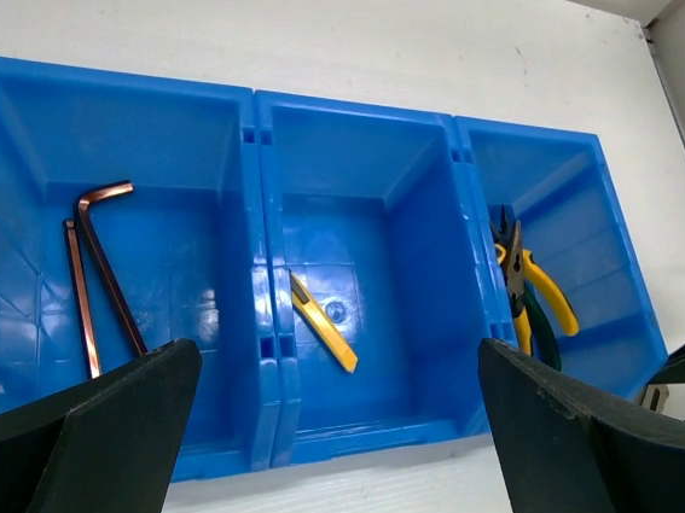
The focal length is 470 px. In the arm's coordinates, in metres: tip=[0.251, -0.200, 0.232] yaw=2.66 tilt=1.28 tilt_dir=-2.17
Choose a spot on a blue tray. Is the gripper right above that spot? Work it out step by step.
Blue tray: pixel (255, 134)
Spot straight below the gripper: (269, 400)
Offset right in the image ~ -0.020 m
Offset up in the image ~ 0.163 m
Image right, in the arm's axes = (cos(yaw), sin(yaw)) = (cos(2.66), sin(2.66)) = (-0.886, 0.463)
Image up, in the arm's axes = (-sin(yaw), cos(yaw)) = (-0.463, -0.886)
Move = offset right * image right + offset up * image up = -0.020 * (-0.886, 0.463) + 0.163 * (-0.463, -0.886) = (-0.058, -0.154) m
New position = tip + move = (0.251, -0.200) + (-0.058, -0.154) = (0.193, -0.354) m
Length of the move = sqrt((-0.058)**2 + (-0.154)**2) = 0.165 m
Lined up (within 0.02 m)? 0.165 >= 0.02, so no
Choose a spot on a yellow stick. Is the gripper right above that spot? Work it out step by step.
Yellow stick: pixel (323, 321)
Spot straight below the gripper: (269, 400)
Offset right in the image ~ 0.056 m
Offset up in the image ~ 0.080 m
Image right, in the arm's axes = (cos(yaw), sin(yaw)) = (cos(2.66), sin(2.66)) = (-0.886, 0.463)
Image up, in the arm's axes = (-sin(yaw), cos(yaw)) = (-0.463, -0.886)
Move = offset right * image right + offset up * image up = 0.056 * (-0.886, 0.463) + 0.080 * (-0.463, -0.886) = (-0.087, -0.045) m
New position = tip + move = (0.251, -0.200) + (-0.087, -0.045) = (0.164, -0.245) m
Length of the move = sqrt((-0.087)**2 + (-0.045)**2) = 0.098 m
Lined up (within 0.02 m)? 0.098 >= 0.02, so no
